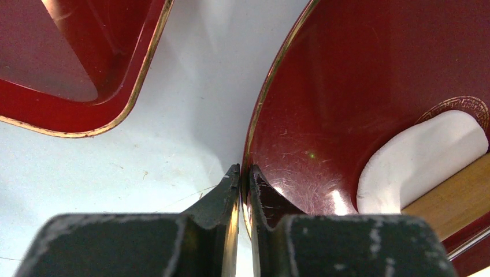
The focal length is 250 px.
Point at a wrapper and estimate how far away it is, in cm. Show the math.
Pixel: (428, 153)
Opposite edges: (357, 201), (475, 120)
Size in pixels = sqrt((475 - 357)^2 + (201 - 120)^2) = 143 px
Real size: about 9.7 cm
Distance from the camera = focal length * real size / size in pixels = 250 * 9.7 / 143 = 17.0 cm
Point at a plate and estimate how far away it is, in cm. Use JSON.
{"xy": [346, 86], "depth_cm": 14.0}
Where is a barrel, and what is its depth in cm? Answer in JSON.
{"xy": [456, 193], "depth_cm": 18.6}
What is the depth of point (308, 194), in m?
0.167
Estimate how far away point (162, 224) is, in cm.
3.4
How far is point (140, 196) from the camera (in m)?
0.152
